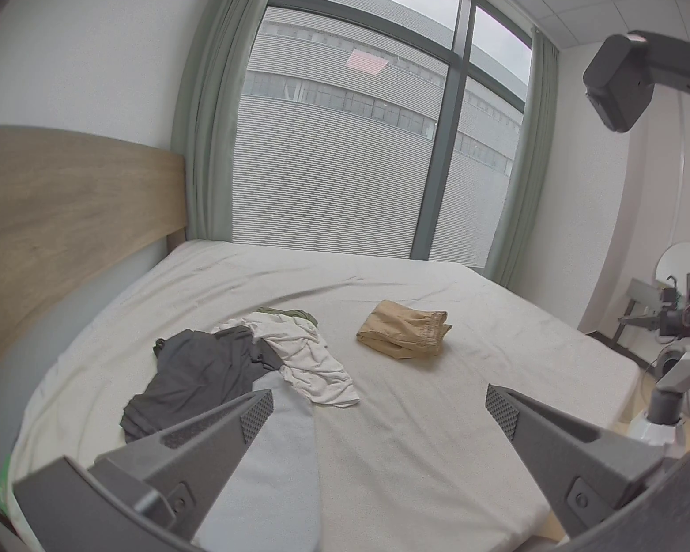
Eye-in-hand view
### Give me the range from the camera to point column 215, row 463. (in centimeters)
5.1

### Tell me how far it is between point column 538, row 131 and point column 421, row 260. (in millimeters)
1662

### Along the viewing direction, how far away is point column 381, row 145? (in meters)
1.420

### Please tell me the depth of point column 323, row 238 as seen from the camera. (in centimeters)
151.8

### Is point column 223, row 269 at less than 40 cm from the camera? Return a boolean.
False

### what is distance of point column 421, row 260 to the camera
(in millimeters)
1610

